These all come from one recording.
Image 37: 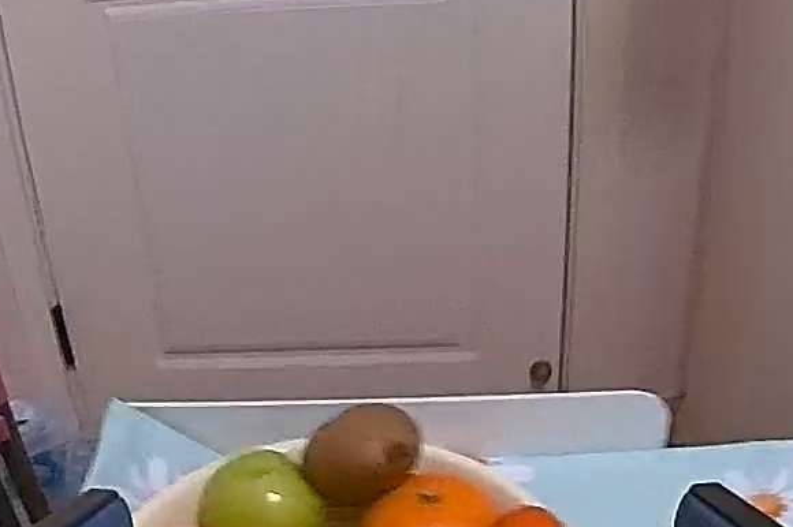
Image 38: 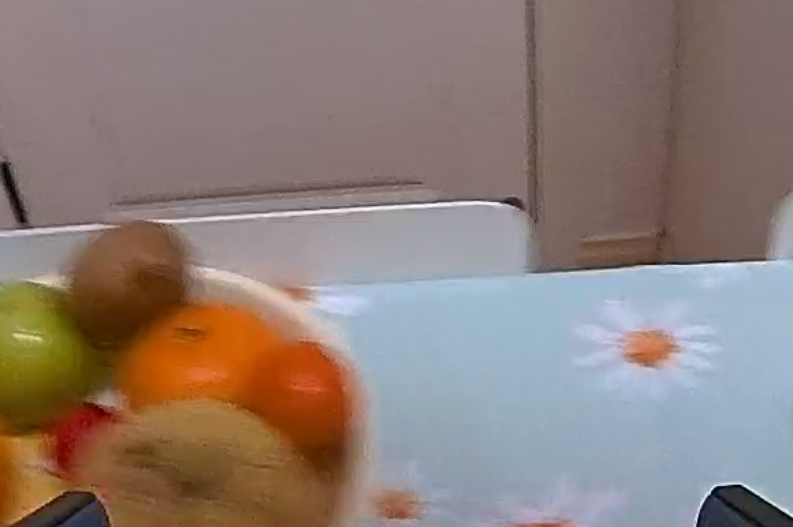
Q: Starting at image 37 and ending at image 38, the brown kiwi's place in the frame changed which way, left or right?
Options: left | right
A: left
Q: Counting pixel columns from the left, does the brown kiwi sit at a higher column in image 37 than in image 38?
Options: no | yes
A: yes
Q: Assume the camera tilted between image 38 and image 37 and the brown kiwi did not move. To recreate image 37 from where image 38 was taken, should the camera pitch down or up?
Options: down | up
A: up
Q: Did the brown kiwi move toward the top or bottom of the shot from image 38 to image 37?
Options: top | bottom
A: bottom
